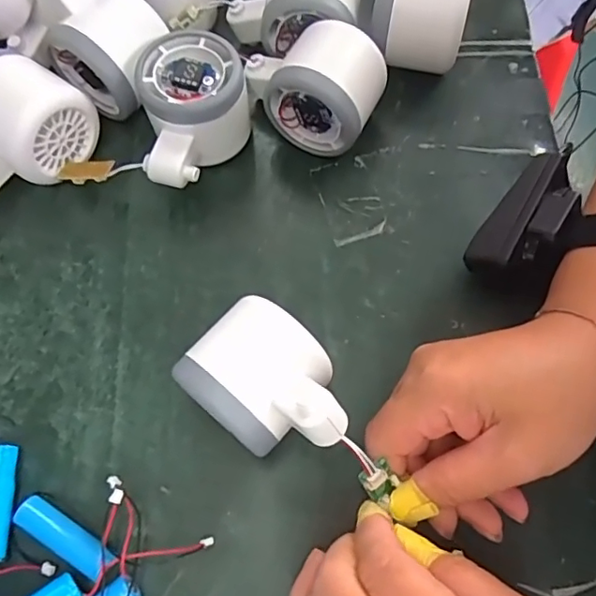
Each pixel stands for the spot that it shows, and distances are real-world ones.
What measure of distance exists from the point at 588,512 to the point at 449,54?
0.272 meters

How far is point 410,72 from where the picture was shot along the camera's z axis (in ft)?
1.162

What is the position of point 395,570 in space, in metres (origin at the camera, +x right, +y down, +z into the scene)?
(0.035, 0.098, 0.195)

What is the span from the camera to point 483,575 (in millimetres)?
211

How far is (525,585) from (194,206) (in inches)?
10.42

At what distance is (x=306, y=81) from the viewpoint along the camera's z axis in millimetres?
292

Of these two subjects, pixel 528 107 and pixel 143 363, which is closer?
pixel 143 363

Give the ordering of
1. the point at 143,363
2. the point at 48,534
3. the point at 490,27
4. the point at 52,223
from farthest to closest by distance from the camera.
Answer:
1. the point at 490,27
2. the point at 52,223
3. the point at 143,363
4. the point at 48,534

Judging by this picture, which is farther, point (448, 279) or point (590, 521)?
point (448, 279)

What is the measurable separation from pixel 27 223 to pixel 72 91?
0.265 feet

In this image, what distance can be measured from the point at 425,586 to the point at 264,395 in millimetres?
94

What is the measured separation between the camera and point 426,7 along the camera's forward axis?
320 mm

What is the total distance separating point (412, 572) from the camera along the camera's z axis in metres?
0.195

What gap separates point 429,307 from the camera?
304mm

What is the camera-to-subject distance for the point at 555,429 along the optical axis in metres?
0.214

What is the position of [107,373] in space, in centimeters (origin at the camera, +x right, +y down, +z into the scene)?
(-10.0, 4.0, 29.6)

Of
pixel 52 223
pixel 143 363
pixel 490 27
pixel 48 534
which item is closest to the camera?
pixel 48 534

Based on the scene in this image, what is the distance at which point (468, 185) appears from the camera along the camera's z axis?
0.331 metres

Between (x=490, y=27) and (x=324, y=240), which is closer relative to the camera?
(x=324, y=240)

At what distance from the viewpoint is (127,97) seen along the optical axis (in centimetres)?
32.4

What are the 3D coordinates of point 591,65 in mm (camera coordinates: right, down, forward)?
(551, -437, 1000)

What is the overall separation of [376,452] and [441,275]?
0.376ft
